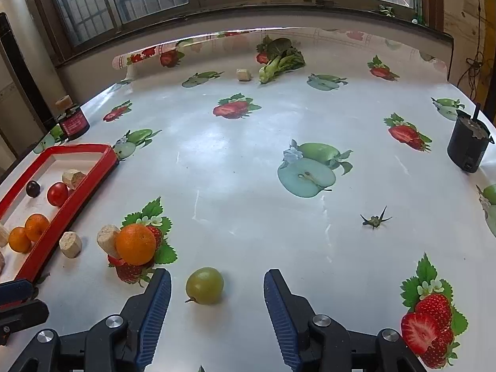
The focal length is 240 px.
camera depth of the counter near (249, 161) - 10.4 in.
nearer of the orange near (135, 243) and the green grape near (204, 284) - The green grape.
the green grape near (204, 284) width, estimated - 1.1 in.
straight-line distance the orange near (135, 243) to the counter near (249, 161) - 5.9 in.
